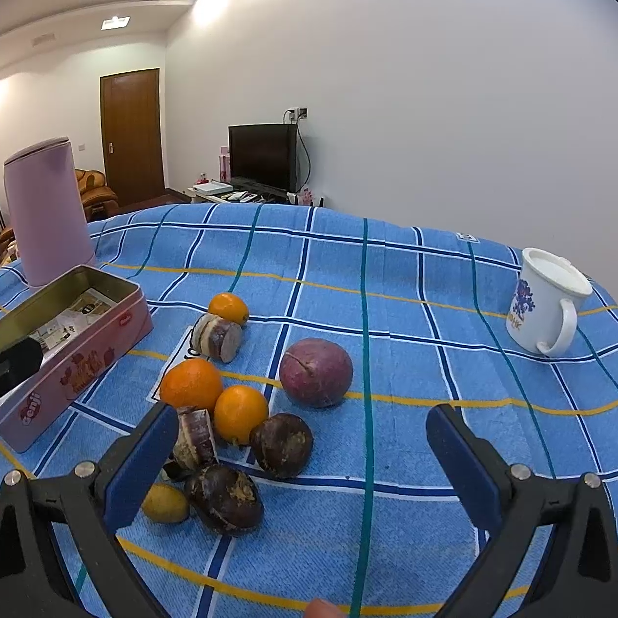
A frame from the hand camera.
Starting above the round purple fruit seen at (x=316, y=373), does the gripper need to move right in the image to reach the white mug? yes
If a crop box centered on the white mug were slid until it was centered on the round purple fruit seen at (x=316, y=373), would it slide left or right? left
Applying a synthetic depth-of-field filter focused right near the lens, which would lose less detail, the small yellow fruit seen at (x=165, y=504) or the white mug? the small yellow fruit
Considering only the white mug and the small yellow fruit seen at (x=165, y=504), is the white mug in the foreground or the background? the background
